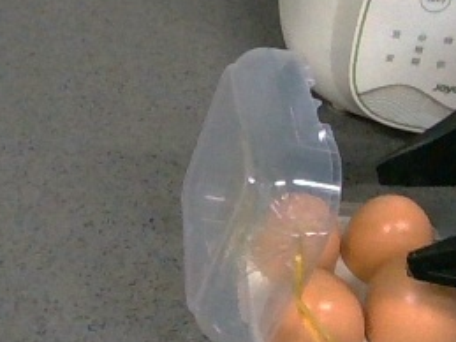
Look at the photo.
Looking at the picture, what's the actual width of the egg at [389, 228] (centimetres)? 2.9
